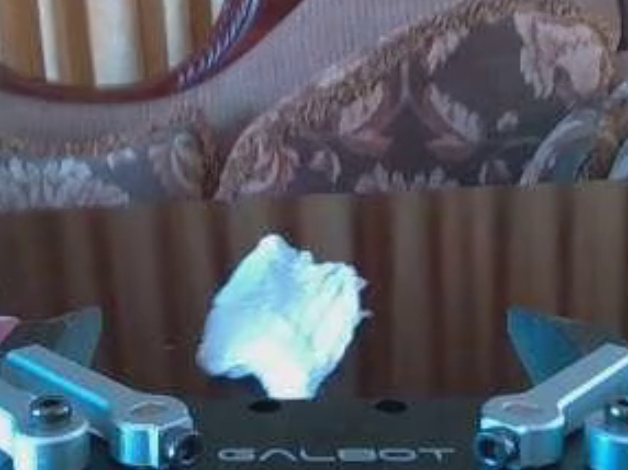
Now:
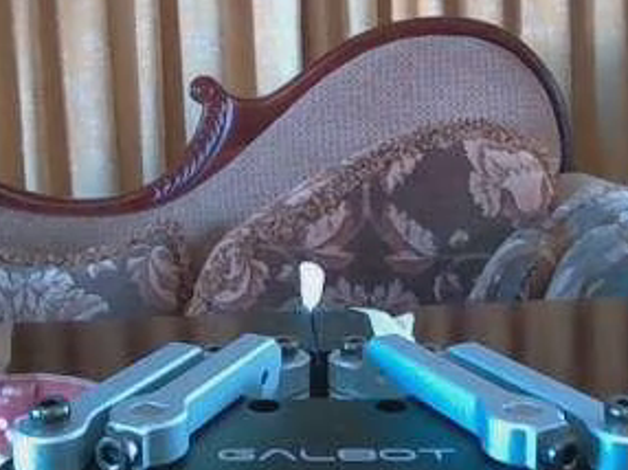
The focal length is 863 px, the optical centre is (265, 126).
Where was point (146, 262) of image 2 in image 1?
[168, 150]
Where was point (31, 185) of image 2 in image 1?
[51, 73]
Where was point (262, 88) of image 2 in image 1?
out of view
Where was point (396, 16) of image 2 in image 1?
out of view
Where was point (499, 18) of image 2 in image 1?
out of view
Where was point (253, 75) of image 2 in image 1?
out of view
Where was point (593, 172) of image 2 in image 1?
out of view
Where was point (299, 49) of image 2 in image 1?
out of view
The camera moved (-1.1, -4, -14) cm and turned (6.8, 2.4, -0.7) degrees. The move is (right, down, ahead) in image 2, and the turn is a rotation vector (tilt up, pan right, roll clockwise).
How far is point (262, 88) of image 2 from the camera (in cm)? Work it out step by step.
Same point in image 1: out of view, so can't triangulate
Estimated depth ≈ 241.7 cm
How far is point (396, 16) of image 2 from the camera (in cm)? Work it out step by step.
Same point in image 1: out of view, so can't triangulate
Estimated depth ≈ 246.9 cm
